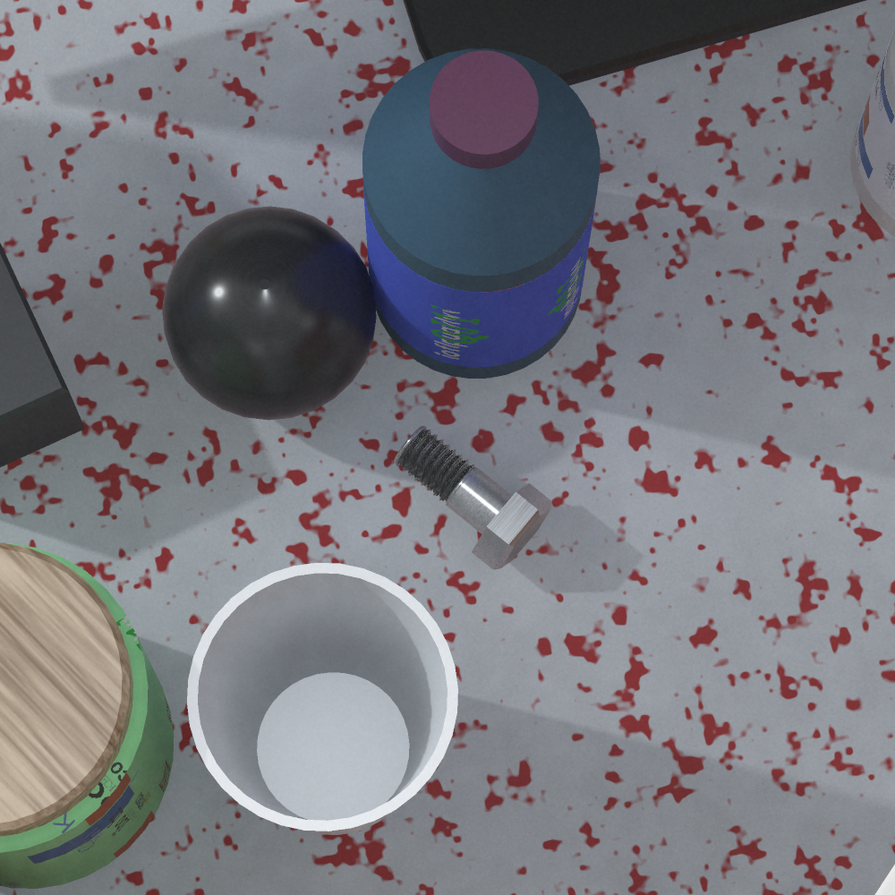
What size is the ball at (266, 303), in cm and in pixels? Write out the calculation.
Real size ≈ 6.6 cm
Edge pixels: (236, 212), (303, 414)
Size in pixels = √((303 - 236)² + (414 - 212)²) = 213 px
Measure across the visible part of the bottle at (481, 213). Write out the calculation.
Real size ≈ 6.7 cm
Edge pixels: (365, 213), (593, 213)
Size in pixels = 593 - 365 = 228 px
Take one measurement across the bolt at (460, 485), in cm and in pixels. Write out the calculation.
Real size ≈ 5.0 cm
Edge pixels: (405, 441), (528, 540)
Size in pixels = √((528 - 405)² + (540 - 441)²) = 158 px
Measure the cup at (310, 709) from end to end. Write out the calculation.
Real size ≈ 7.6 cm
Edge pixels: (231, 796), (413, 597)
Size in pixels = √((413 - 231)² + (796 - 597)²) = 270 px
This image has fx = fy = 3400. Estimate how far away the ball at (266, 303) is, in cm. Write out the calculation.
Distance from the camera = focal length × real size / size in pixels = 3400 × 6.6 / 213 = 105.4 cm
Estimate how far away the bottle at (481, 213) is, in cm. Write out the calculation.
Distance from the camera = focal length × real size / size in pixels = 3400 × 6.7 / 228 = 99.9 cm
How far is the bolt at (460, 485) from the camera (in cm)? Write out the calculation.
Distance from the camera = focal length × real size / size in pixels = 3400 × 5.0 / 158 = 107.6 cm
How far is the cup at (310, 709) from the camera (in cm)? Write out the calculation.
Distance from the camera = focal length × real size / size in pixels = 3400 × 7.6 / 270 = 95.7 cm
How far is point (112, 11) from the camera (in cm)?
111.9
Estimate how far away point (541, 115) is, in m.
0.957
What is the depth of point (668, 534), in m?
1.080
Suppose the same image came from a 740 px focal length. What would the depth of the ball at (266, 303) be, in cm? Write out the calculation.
Distance from the camera = focal length × real size / size in pixels = 740 × 6.6 / 213 = 22.9 cm
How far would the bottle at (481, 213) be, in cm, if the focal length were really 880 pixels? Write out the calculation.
Distance from the camera = focal length × real size / size in pixels = 880 × 6.7 / 228 = 25.9 cm
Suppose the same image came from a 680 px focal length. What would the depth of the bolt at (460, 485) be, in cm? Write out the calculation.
Distance from the camera = focal length × real size / size in pixels = 680 × 5.0 / 158 = 21.5 cm
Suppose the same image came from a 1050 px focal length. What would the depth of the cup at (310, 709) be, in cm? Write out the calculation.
Distance from the camera = focal length × real size / size in pixels = 1050 × 7.6 / 270 = 29.6 cm
